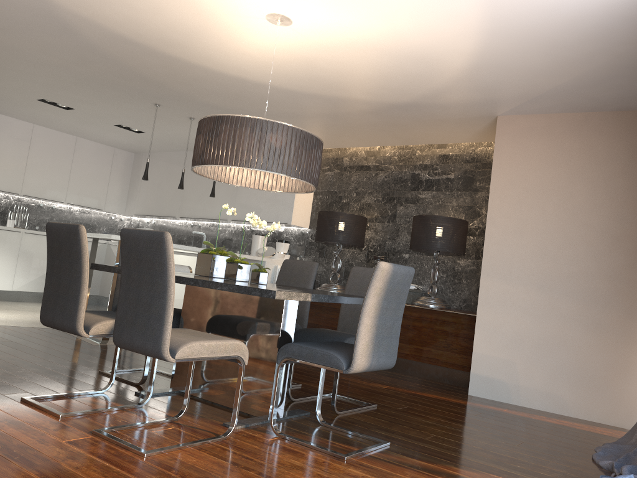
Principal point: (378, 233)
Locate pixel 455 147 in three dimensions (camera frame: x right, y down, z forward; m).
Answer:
(0.88, -0.99, 6.26)

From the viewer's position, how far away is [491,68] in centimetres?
398

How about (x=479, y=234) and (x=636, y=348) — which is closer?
(x=636, y=348)

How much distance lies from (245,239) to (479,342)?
4.25 m

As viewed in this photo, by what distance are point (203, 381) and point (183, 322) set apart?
428 mm

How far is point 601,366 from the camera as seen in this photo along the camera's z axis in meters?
4.29

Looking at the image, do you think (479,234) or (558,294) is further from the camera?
(479,234)

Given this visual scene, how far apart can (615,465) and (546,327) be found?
167 cm

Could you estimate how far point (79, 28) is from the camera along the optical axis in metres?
4.19

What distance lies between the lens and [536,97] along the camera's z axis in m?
4.42

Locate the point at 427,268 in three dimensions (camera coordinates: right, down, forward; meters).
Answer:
(0.55, 0.40, 6.23)

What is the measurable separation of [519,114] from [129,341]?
372 centimetres

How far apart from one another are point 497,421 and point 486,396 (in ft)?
2.76

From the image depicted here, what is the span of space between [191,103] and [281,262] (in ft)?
7.19

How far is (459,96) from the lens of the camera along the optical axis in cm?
461

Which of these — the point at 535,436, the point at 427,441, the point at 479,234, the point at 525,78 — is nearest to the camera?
the point at 427,441

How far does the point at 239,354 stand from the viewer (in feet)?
8.97

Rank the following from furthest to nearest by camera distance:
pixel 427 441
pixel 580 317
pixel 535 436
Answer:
pixel 580 317 > pixel 535 436 > pixel 427 441

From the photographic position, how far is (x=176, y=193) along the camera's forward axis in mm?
8334

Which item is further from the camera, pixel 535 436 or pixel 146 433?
pixel 535 436

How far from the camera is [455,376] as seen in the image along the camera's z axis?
516 cm

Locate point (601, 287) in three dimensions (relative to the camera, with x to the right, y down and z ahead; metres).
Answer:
(1.78, 0.43, 4.37)

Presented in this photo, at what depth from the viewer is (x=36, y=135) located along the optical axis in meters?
7.81
